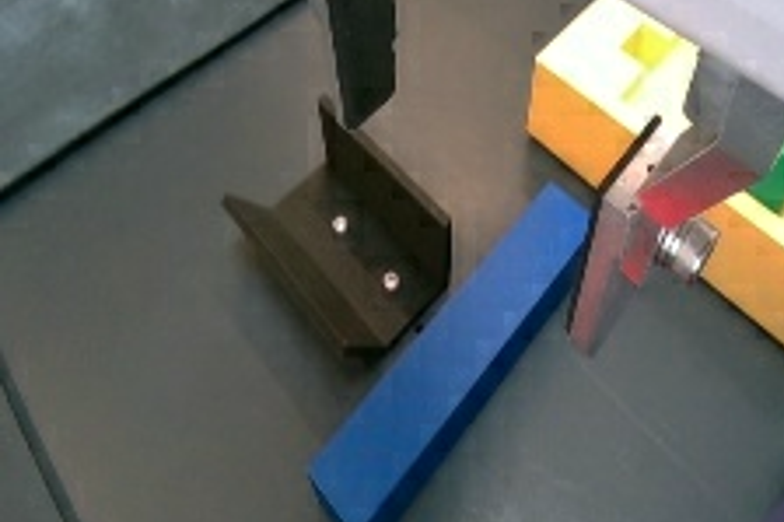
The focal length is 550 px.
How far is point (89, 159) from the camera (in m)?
0.406
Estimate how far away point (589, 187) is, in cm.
39.3
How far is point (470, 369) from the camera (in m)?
0.290
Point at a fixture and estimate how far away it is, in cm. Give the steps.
Location: (344, 253)
Edges: (295, 187), (421, 313)
Size in pixels = sqrt((421 - 295)^2 + (313 - 187)^2) = 178 px
Physical size: about 11.9 cm
Depth = focal length * physical size / size in pixels = 550 * 11.9 / 178 = 36.8 cm
